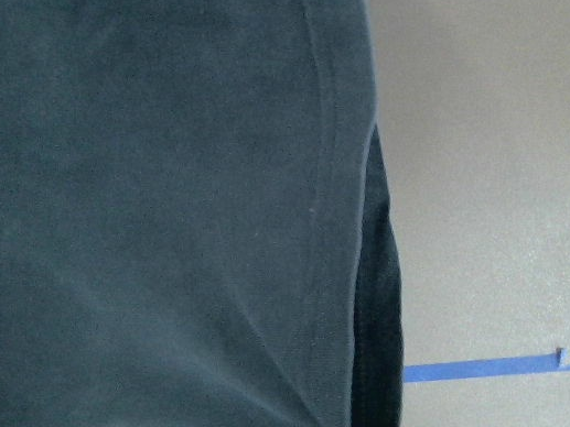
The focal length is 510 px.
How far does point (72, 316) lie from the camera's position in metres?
0.23

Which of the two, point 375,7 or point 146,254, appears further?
point 146,254

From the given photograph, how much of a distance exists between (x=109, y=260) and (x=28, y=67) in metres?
0.09

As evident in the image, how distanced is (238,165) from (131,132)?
48 millimetres

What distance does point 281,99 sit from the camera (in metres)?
0.19

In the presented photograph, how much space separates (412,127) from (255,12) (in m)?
0.08

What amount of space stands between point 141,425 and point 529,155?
20.3cm

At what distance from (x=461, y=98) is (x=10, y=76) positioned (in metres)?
0.18

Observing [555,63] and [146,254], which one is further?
[146,254]

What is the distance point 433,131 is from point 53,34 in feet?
0.51

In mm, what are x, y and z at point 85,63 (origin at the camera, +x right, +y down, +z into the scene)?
(-80, -60, 204)

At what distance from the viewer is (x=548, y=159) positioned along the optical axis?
0.20 meters

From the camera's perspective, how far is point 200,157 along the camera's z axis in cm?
19.9

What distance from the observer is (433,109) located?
0.20m

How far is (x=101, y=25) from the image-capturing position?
0.20 m

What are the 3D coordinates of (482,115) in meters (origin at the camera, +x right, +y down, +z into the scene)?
(0.078, -0.039, 0.198)

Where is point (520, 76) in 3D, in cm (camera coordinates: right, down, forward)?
(9.0, -5.2, 19.0)

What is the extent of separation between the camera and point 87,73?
0.674ft

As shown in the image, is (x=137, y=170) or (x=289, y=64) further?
(x=137, y=170)

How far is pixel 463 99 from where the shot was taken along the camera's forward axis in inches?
7.74

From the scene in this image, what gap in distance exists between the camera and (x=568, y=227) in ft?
0.69
